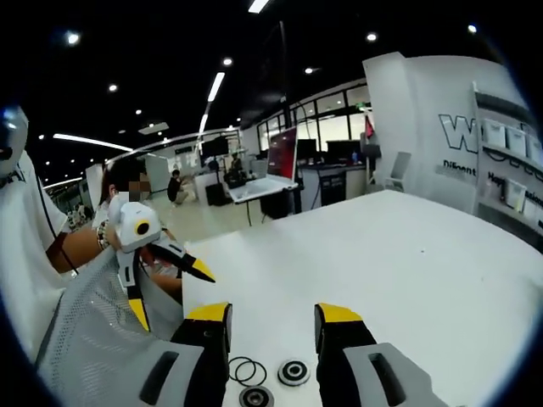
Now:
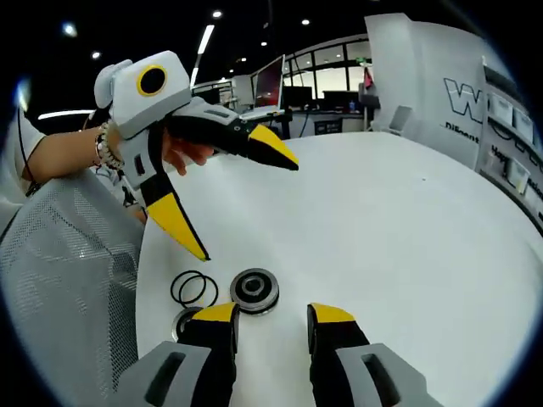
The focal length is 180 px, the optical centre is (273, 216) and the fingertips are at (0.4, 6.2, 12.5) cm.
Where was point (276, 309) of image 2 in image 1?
[309, 382]
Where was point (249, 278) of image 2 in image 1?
[292, 365]
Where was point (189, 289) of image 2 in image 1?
[243, 371]
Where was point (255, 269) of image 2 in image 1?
[295, 358]
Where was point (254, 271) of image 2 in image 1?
[295, 360]
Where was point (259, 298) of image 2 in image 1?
[298, 377]
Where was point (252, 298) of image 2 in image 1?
[294, 378]
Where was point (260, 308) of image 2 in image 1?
[299, 383]
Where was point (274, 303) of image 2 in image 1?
[308, 379]
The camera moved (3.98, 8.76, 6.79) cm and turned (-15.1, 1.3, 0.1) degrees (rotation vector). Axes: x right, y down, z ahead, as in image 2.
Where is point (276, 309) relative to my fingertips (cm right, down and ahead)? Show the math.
In image 1: (309, 382)
Lens distortion: too large to triangulate
Depth ≈ 14.1 cm
Right of the camera ≈ 0.2 cm
Down from the camera ≈ 8.1 cm
From the fingertips = (right, down, depth) - fingertips = (0.2, 8.1, 14.1) - (0.4, 6.2, 12.5) = (-0.2, 1.9, 1.6) cm
Between the fingers? no
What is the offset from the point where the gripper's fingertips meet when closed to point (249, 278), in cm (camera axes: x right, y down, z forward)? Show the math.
In image 1: (292, 365)
Lens distortion: too large to triangulate
Depth ≈ 14.8 cm
Right of the camera ≈ -2.1 cm
Down from the camera ≈ 5.4 cm
From the fingertips = (right, down, depth) - fingertips = (-2.1, 5.4, 14.8) - (0.4, 6.2, 12.5) = (-2.5, -0.8, 2.3) cm
Between the fingers? no
